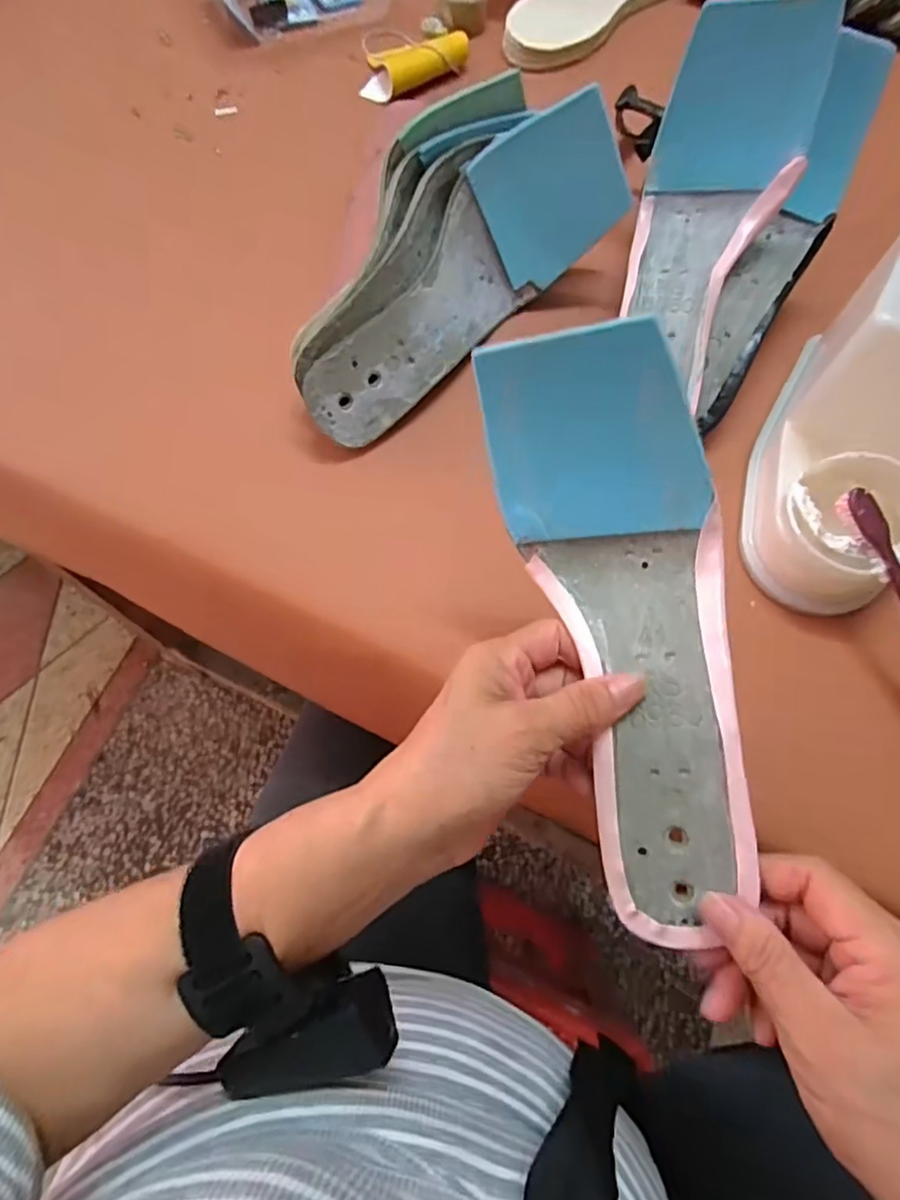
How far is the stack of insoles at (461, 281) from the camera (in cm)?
38.3
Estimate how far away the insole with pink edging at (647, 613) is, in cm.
25.8
